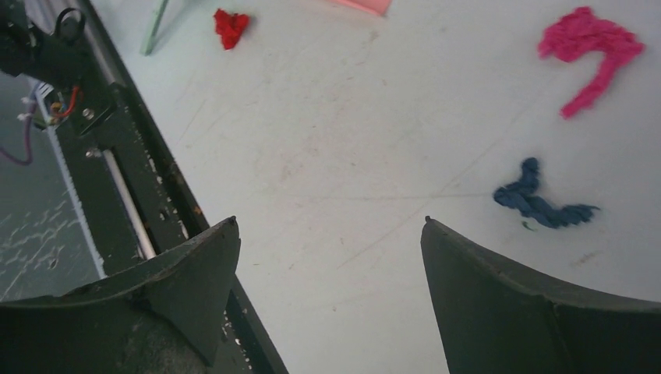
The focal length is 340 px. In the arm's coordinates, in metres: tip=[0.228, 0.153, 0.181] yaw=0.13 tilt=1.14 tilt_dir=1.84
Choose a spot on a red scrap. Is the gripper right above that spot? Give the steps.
Red scrap: at (581, 34)
Where the gripper would land: (387, 245)
Error right in the picture ≈ 0.176 m
Error up in the picture ≈ 0.173 m
Picture right, in the arm's axes = (cos(yaw), sin(yaw)) = (cos(0.13), sin(0.13)) = (0.992, 0.130)
Picture up, in the arm's axes = (-sin(yaw), cos(yaw)) = (-0.130, 0.992)
Move = error right × picture right + error up × picture up = 0.176 × (0.992, 0.130) + 0.173 × (-0.130, 0.992) = (0.152, 0.194) m
New position = tip + move = (0.228, 0.153) + (0.152, 0.194) = (0.380, 0.347) m
Distance to move = √(0.152² + 0.194²) = 0.246 m
Lined up (within 0.02 m)? 0.246 ≥ 0.02, so no
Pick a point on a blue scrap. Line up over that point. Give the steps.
Blue scrap: at (513, 195)
Where the gripper would land: (387, 245)
Error right in the picture ≈ 0.107 m
Error up in the picture ≈ 0.037 m
Picture right, in the arm's axes = (cos(yaw), sin(yaw)) = (cos(0.13), sin(0.13)) = (0.992, 0.130)
Picture up, in the arm's axes = (-sin(yaw), cos(yaw)) = (-0.130, 0.992)
Move = error right × picture right + error up × picture up = 0.107 × (0.992, 0.130) + 0.037 × (-0.130, 0.992) = (0.101, 0.051) m
New position = tip + move = (0.228, 0.153) + (0.101, 0.051) = (0.329, 0.204) m
Distance to move = √(0.101² + 0.051²) = 0.113 m
Lined up before the move (within 0.02 m)? 0.113 ≥ 0.02, so no
